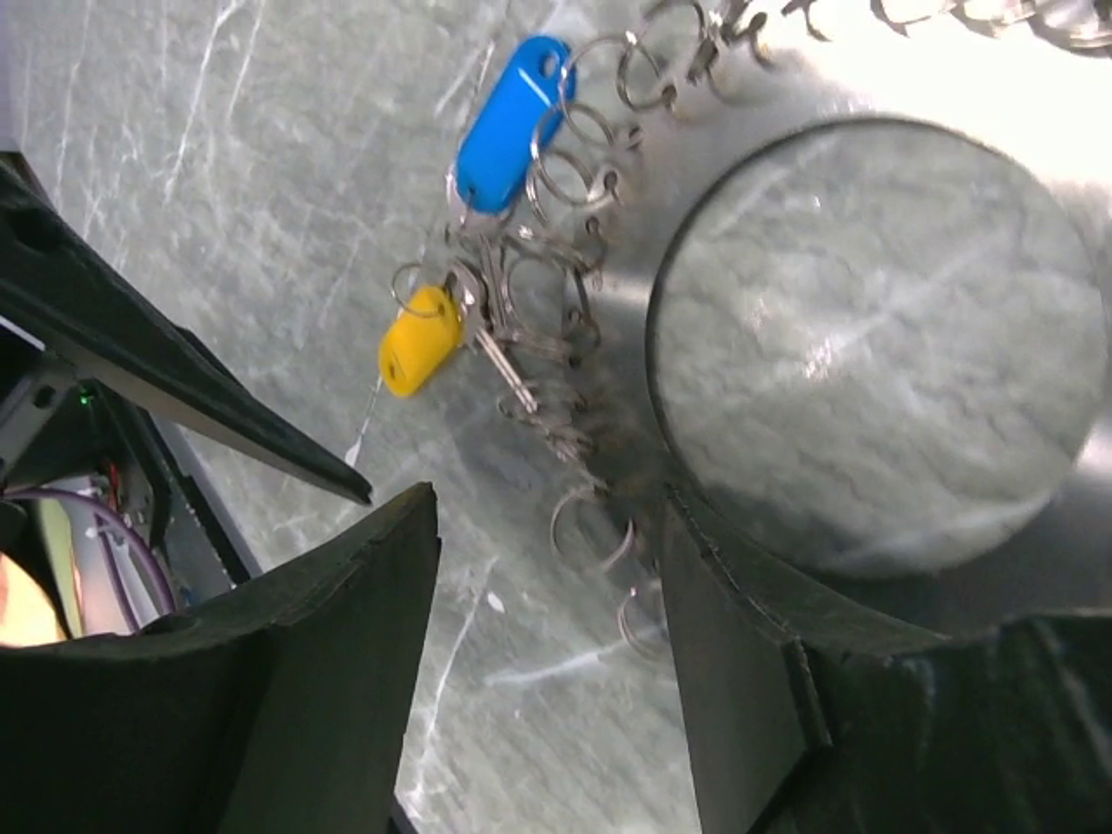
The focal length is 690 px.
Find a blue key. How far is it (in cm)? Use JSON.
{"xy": [513, 120], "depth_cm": 17.4}
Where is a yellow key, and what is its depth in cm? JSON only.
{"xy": [423, 339], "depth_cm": 21.4}
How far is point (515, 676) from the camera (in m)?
0.220
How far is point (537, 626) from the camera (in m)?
0.208
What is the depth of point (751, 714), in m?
0.071
